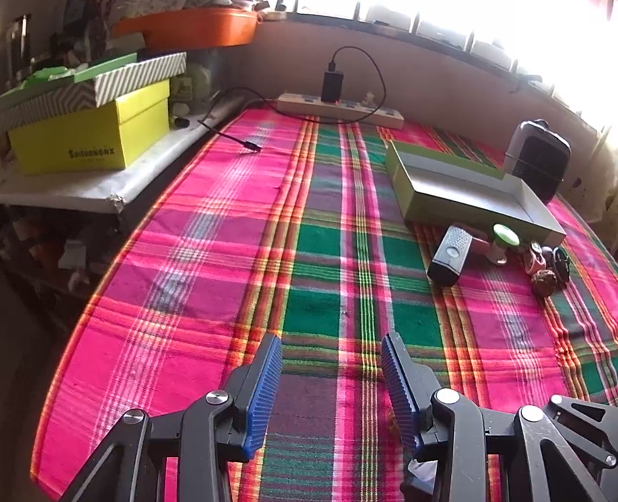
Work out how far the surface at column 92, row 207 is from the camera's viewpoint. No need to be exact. about 275 mm
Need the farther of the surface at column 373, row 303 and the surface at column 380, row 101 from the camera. the surface at column 380, row 101
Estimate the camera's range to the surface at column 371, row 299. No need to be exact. about 208 mm
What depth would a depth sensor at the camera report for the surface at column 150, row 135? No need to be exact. about 363 mm
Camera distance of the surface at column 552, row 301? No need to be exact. about 227 mm
